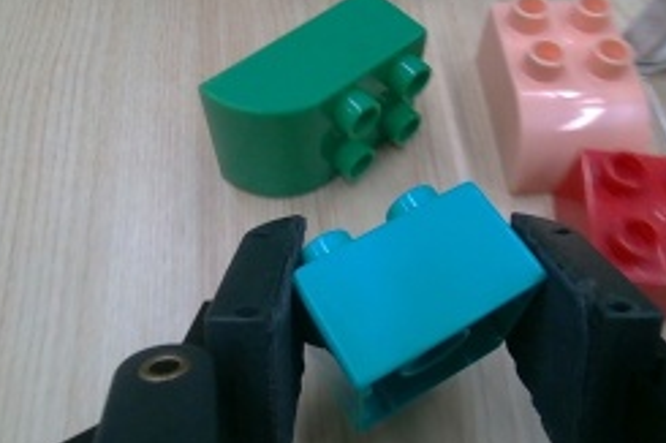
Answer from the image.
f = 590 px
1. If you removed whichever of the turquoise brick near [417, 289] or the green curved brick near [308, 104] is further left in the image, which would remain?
the turquoise brick
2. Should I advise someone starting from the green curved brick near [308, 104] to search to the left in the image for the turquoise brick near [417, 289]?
no
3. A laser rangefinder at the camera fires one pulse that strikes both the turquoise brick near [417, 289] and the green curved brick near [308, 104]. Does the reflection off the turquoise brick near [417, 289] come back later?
no
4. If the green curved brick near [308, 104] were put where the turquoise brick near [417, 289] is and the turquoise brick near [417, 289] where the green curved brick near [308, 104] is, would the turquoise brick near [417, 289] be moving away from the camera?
yes
